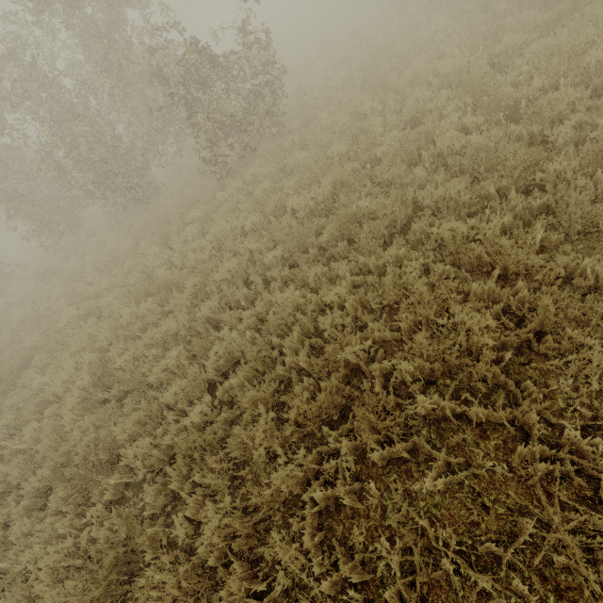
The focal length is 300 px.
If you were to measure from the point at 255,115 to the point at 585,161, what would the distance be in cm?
903

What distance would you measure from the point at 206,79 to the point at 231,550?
11.3m

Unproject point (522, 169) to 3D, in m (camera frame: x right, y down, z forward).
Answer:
(3.24, -1.94, 4.42)

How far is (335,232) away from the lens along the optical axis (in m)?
5.48

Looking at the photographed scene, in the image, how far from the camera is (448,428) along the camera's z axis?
3.34 m

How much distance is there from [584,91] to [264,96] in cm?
808

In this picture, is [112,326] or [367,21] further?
[367,21]

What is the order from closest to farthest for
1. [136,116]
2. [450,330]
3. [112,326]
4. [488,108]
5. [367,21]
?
1. [450,330]
2. [488,108]
3. [112,326]
4. [136,116]
5. [367,21]

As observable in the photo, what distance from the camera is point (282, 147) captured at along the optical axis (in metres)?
9.73

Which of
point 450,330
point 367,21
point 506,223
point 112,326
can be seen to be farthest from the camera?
point 367,21

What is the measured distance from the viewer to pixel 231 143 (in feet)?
31.1

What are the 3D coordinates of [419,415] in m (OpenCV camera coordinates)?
(1.39, 1.34, 3.55)

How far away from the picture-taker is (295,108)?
11.0 meters

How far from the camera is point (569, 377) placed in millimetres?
3012

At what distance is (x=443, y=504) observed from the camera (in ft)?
9.78

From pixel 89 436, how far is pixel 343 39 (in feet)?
57.3

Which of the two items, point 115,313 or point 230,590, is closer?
point 230,590

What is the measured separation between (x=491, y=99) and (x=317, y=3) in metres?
26.8

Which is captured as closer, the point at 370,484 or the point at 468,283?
the point at 370,484

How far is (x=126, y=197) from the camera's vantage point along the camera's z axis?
38.3 feet

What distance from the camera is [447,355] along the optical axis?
11.4 ft

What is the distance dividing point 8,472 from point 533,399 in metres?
8.67

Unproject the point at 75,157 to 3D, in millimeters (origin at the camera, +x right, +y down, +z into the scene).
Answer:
(-8046, -5123, 10750)
